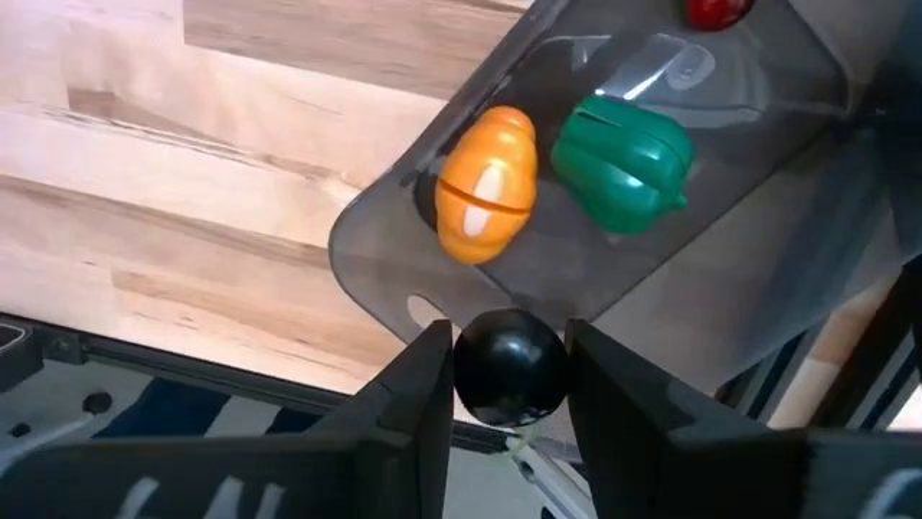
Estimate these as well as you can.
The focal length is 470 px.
**How far is the green pepper from the end of the gripper fingers?
1: 5.2 cm
2: 9.9 cm**
2

**Does the hand's line of travel pass the orange fruit at x=489, y=179 at a distance of 4.6 cm or less?
1: Yes
2: No**
1

**How far left/right must the TCP travel to sit in line with the glossy dark round fruit at x=507, y=362?**
left 0.3 cm

